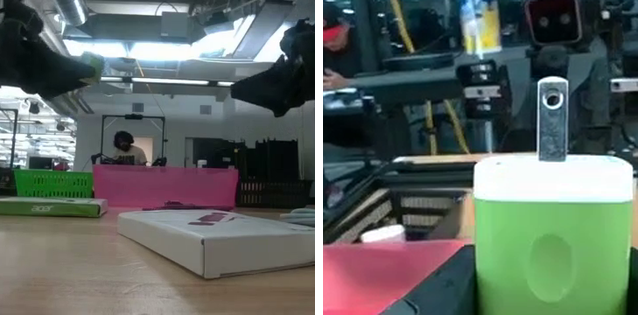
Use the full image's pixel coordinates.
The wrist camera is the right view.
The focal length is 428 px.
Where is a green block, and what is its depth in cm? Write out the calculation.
Location: (551, 254)
Edge pixels: (474, 210), (632, 220)
Size in pixels = √((632 − 474)² + (220 − 210)²) = 158 px
Real size ≈ 3.2 cm
Depth = focal length × real size ÷ size in pixels = 428 × 3.2 ÷ 158 = 8.7 cm
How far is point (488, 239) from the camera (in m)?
0.088
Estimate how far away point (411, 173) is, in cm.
74.2
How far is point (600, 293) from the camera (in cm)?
8.6
